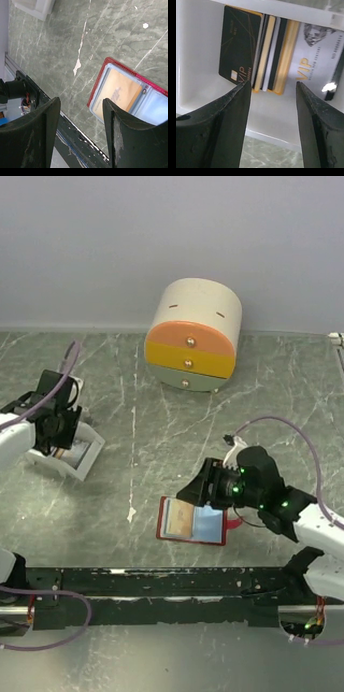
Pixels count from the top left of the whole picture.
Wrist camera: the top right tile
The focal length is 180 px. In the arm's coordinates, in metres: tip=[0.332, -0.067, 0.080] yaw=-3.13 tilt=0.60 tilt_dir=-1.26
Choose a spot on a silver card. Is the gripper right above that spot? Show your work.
Silver card: pixel (318, 62)
Where the gripper would land: (292, 66)
Error right in the picture ≈ 0.028 m
Error up in the picture ≈ 0.007 m
Picture right, in the arm's axes = (cos(yaw), sin(yaw)) = (cos(-3.13), sin(-3.13)) = (-1.000, -0.012)
Picture up, in the arm's axes = (-sin(yaw), cos(yaw)) = (0.012, -1.000)
Move = error right × picture right + error up × picture up = 0.028 × (-1.000, -0.012) + 0.007 × (0.012, -1.000) = (-0.028, -0.007) m
Goal = tip + move = (0.332, -0.067) + (-0.028, -0.007) = (0.304, -0.074) m
Length of the move = √((-0.028)² + (-0.007)²) = 0.029 m
Lined up (within 0.02 m)? 0.029 ≥ 0.02, so no
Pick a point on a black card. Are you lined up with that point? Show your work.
Black card: pixel (238, 47)
Where the gripper would land: (292, 66)
Error right in the picture ≈ -0.059 m
Error up in the picture ≈ 0.020 m
Picture right, in the arm's axes = (cos(yaw), sin(yaw)) = (cos(-3.13), sin(-3.13)) = (-1.000, -0.012)
Picture up, in the arm's axes = (-sin(yaw), cos(yaw)) = (0.012, -1.000)
Move = error right × picture right + error up × picture up = -0.059 × (-1.000, -0.012) + 0.020 × (0.012, -1.000) = (0.059, -0.019) m
Goal = tip + move = (0.332, -0.067) + (0.059, -0.019) = (0.391, -0.086) m
Length of the move = √(0.059² + (-0.019)²) = 0.062 m
Lined up (within 0.02 m)? 0.062 ≥ 0.02, so no
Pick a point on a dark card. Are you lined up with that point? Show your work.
Dark card: pixel (341, 66)
Where the gripper would land: (292, 66)
Error right in the picture ≈ 0.053 m
Error up in the picture ≈ 0.000 m
Picture right, in the arm's axes = (cos(yaw), sin(yaw)) = (cos(-3.13), sin(-3.13)) = (-1.000, -0.012)
Picture up, in the arm's axes = (-sin(yaw), cos(yaw)) = (0.012, -1.000)
Move = error right × picture right + error up × picture up = 0.053 × (-1.000, -0.012) + 0.000 × (0.012, -1.000) = (-0.053, -0.001) m
Goal = tip + move = (0.332, -0.067) + (-0.053, -0.001) = (0.279, -0.068) m
Length of the move = √((-0.053)² + (-0.001)²) = 0.053 m
Lined up (within 0.02 m)? 0.053 ≥ 0.02, so no
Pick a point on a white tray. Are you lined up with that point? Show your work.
White tray: pixel (188, 42)
Where the gripper would land: (292, 66)
Error right in the picture ≈ -0.082 m
Error up in the picture ≈ 0.033 m
Picture right, in the arm's axes = (cos(yaw), sin(yaw)) = (cos(-3.13), sin(-3.13)) = (-1.000, -0.012)
Picture up, in the arm's axes = (-sin(yaw), cos(yaw)) = (0.012, -1.000)
Move = error right × picture right + error up × picture up = -0.082 × (-1.000, -0.012) + 0.033 × (0.012, -1.000) = (0.082, -0.032) m
Goal = tip + move = (0.332, -0.067) + (0.082, -0.032) = (0.414, -0.099) m
Length of the move = √(0.082² + (-0.032)²) = 0.088 m
Lined up (within 0.02 m)? 0.088 ≥ 0.02, so no
